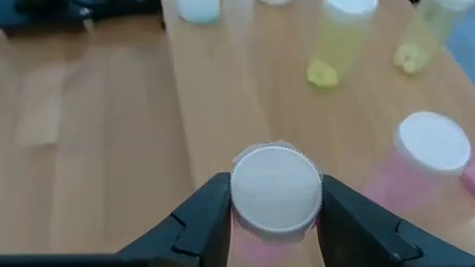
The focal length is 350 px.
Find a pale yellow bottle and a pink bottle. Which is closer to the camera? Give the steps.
Pale yellow bottle: at (350, 1), depth ≈ 17.5 cm
Pink bottle: at (428, 157), depth ≈ 12.6 cm
Comparison: 12.6 < 17.5
Answer: pink bottle
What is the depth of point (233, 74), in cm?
22.4
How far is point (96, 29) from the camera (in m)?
0.455
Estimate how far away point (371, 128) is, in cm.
20.6
